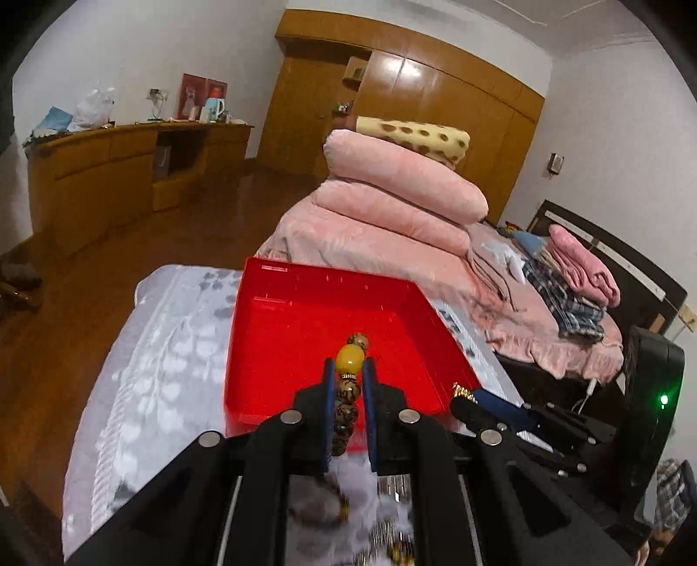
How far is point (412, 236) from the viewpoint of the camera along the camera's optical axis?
97.1cm

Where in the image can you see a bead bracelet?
(349,383)

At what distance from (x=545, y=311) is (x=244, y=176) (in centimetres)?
312.2

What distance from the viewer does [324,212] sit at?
0.920m

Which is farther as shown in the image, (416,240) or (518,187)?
(518,187)

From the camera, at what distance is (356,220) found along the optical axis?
950 mm

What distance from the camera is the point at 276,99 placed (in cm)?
297.2

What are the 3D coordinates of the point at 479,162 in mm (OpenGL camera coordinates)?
(1653, 1694, -2774)

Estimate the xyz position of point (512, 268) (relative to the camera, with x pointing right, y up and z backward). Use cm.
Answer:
(74.0, 12.6, -104.8)

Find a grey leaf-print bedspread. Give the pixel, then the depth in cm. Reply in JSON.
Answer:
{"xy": [144, 375], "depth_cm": 20.5}

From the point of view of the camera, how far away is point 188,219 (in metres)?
1.507

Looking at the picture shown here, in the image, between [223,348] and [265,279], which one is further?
[265,279]

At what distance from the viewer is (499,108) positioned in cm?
233.5

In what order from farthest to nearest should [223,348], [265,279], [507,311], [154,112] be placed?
[154,112] → [507,311] → [265,279] → [223,348]

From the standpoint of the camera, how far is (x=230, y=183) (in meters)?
2.333

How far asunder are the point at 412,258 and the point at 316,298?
555 millimetres

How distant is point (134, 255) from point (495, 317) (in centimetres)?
166.4

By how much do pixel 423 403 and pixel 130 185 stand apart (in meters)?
1.753

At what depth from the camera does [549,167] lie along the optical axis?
6.636 ft

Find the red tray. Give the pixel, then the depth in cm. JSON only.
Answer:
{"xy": [305, 331], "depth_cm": 34.5}
